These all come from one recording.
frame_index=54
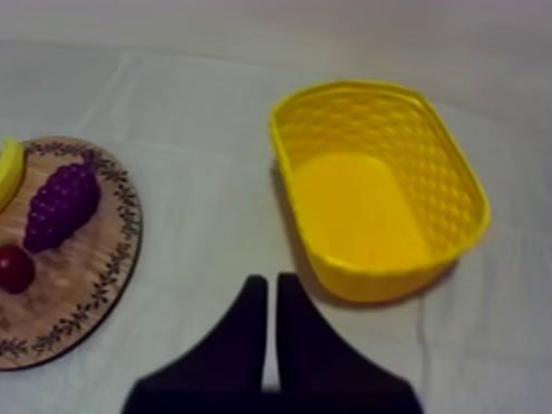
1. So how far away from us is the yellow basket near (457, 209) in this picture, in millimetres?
404
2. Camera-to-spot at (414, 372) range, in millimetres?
368
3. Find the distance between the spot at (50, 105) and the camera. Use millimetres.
564
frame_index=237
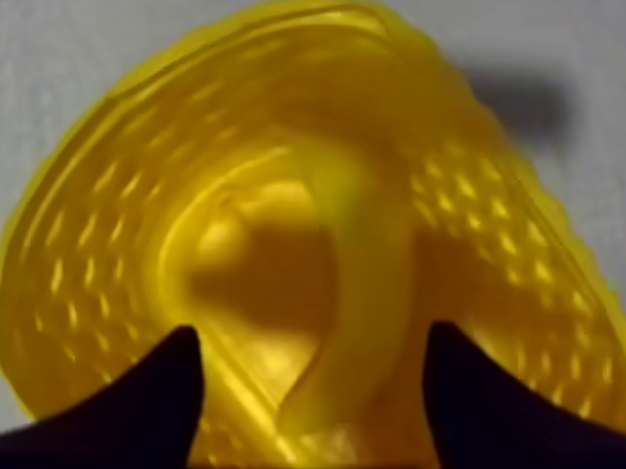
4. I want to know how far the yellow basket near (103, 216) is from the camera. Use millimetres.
207
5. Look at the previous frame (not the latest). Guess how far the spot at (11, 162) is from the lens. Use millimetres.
454
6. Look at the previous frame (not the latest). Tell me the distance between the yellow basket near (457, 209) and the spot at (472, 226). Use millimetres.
35
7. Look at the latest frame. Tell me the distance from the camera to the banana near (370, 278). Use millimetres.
251
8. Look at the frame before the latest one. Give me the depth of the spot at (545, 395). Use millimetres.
348
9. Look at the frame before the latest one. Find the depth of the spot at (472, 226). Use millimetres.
372
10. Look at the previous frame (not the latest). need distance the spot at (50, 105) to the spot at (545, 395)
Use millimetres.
741
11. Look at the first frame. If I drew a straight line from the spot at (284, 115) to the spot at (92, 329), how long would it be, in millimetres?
287
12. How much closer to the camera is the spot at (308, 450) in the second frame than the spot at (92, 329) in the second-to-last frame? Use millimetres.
125
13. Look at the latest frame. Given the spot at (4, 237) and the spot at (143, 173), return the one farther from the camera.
spot at (143, 173)
